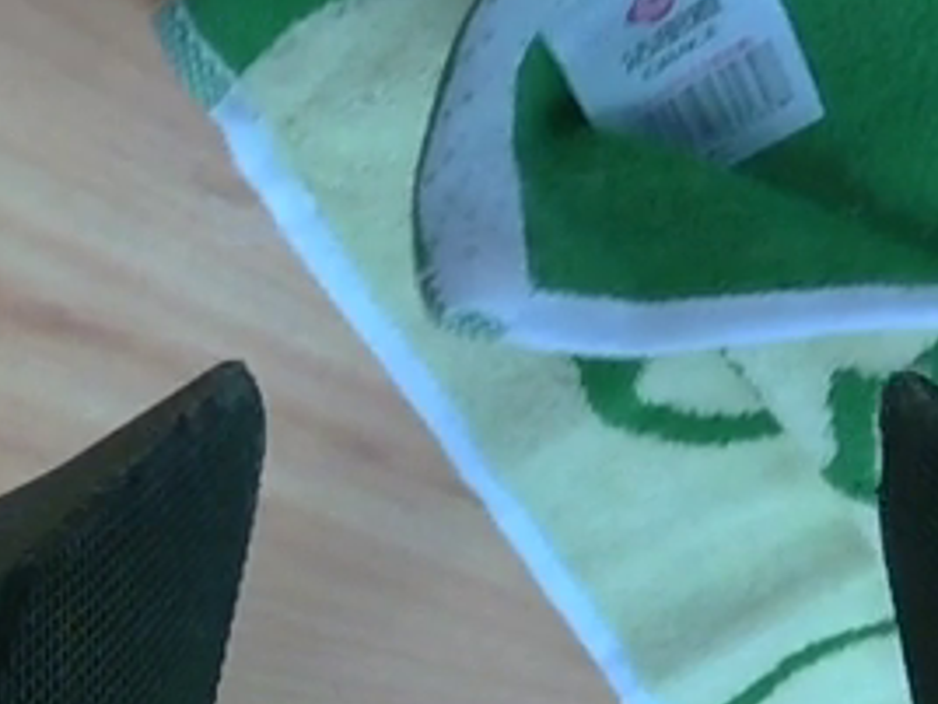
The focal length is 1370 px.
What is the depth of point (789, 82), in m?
0.194
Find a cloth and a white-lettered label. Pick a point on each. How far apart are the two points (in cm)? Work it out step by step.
Cloth: at (649, 337), depth ≈ 19.3 cm
White-lettered label: at (680, 57), depth ≈ 18.4 cm
Offset across the image ≈ 3.9 cm
Depth offset = 19.3 - 18.4 = 0.9 cm
Total distance = sqrt(offset across the image^2 + depth offset^2) = sqrt(3.9^2 + 0.9^2) = 4.0 cm
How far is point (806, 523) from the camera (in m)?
0.264
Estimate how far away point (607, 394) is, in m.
0.229
